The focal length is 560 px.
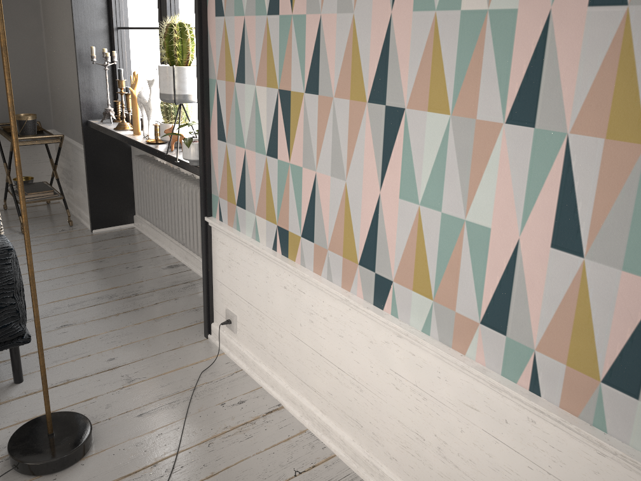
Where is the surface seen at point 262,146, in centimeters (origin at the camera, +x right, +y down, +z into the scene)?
(-21, -35, 205)

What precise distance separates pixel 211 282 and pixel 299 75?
1154 mm

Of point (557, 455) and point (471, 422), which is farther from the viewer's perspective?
point (471, 422)

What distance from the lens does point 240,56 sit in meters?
2.06

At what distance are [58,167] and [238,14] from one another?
3179 millimetres

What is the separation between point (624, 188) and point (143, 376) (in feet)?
6.46

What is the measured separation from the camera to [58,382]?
2.31 meters

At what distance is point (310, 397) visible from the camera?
2095 mm

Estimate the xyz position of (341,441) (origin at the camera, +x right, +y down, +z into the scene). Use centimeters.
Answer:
(7, 68, 195)

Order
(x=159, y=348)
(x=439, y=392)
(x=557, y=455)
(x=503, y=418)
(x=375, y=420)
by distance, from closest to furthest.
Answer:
(x=557, y=455)
(x=503, y=418)
(x=439, y=392)
(x=375, y=420)
(x=159, y=348)

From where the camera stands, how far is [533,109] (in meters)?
1.17

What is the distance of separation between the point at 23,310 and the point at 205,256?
0.75m

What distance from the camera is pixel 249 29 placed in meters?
1.97

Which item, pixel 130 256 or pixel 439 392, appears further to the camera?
pixel 130 256

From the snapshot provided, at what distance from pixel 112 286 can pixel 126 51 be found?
166 centimetres

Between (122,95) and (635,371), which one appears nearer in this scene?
(635,371)

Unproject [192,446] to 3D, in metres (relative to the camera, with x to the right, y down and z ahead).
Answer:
(-0.44, 0.71, 1.99)

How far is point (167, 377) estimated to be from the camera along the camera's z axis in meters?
2.37

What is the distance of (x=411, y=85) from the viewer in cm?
142

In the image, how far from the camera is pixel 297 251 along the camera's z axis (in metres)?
1.99

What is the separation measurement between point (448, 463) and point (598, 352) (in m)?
0.60

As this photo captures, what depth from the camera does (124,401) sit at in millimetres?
2216

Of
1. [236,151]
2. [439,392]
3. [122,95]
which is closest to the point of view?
[439,392]
